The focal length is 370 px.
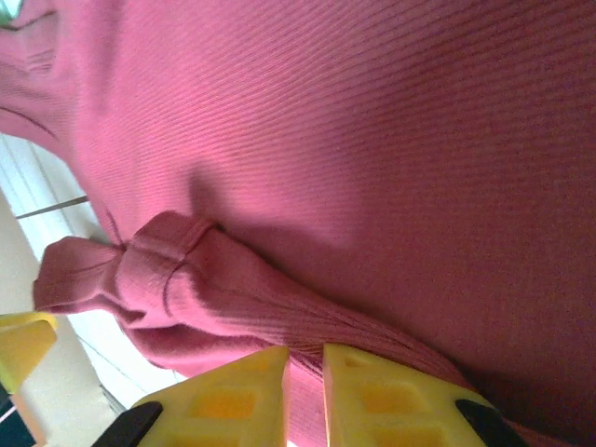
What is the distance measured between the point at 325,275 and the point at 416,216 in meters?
0.03

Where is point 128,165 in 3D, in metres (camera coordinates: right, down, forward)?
(-0.075, -0.027, 0.161)

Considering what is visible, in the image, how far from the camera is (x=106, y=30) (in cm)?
12.3

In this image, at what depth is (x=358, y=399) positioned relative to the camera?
65 millimetres

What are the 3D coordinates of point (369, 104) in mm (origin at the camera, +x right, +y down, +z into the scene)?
(14, -24, 73)

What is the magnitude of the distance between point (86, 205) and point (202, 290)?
18.6cm

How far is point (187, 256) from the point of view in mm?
111

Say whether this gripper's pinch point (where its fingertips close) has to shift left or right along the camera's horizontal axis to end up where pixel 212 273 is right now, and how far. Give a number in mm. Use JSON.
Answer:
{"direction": "left", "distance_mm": 27}

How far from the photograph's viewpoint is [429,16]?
0.06 m

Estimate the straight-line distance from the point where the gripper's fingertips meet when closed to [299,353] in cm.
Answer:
0.6

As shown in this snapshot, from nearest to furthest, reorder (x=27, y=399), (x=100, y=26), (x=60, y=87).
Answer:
(x=100, y=26) → (x=60, y=87) → (x=27, y=399)

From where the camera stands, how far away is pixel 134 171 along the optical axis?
0.16 m

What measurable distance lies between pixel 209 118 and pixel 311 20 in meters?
0.05

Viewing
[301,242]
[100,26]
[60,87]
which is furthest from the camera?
[60,87]

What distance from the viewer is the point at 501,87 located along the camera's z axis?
0.188 ft

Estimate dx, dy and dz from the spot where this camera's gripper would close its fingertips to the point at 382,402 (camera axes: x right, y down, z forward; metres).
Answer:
(0.014, 0.000, -0.022)

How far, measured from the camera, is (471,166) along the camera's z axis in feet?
0.21

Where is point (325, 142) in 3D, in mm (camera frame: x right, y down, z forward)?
(6, -19, 83)

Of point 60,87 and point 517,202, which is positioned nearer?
point 517,202

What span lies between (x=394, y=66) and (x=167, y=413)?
0.237 ft

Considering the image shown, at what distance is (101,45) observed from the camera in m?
0.13

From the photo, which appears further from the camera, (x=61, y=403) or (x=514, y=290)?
(x=61, y=403)

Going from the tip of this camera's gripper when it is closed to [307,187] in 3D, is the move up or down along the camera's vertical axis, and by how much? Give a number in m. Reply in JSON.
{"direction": "up", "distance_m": 0.044}

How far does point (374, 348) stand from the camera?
0.280ft

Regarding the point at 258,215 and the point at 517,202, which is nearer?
the point at 517,202
